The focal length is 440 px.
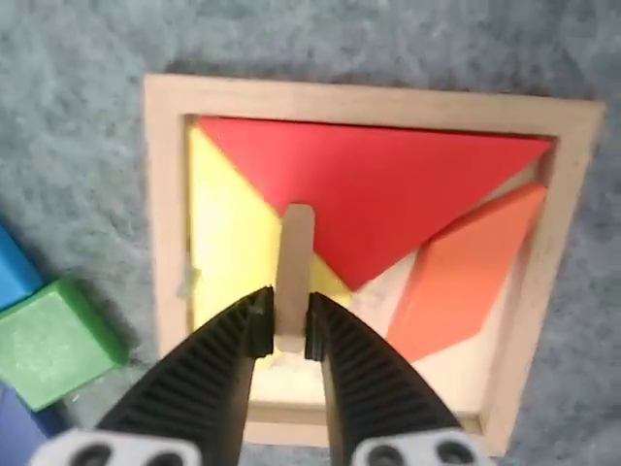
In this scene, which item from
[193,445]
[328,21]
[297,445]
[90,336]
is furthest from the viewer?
[297,445]

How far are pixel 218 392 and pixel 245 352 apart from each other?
15mm

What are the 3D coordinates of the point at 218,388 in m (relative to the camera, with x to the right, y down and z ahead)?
(-0.021, 0.032, 0.090)

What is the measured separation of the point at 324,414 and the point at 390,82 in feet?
0.372

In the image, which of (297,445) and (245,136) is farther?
(297,445)

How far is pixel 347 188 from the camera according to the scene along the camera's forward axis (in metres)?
0.122

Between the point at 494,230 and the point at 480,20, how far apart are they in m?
0.057

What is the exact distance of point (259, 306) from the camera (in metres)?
0.115

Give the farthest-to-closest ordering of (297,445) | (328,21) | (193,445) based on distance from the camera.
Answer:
(297,445), (328,21), (193,445)

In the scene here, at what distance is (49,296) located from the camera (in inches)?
5.39

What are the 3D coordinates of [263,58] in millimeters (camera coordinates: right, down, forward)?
(-16, -48, 121)

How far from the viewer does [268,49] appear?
0.120 metres

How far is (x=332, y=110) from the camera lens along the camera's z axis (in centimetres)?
11.7

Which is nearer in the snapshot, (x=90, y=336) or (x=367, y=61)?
(x=367, y=61)

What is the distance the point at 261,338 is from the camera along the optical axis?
11.4 centimetres

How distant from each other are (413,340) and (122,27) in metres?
0.125

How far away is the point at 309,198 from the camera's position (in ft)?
0.404

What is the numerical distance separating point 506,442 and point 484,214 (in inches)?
3.37

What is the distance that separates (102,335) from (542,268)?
0.141 meters

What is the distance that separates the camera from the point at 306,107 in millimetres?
116

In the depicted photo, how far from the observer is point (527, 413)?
0.519 feet

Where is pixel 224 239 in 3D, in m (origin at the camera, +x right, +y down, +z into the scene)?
(-0.028, 0.002, 0.131)
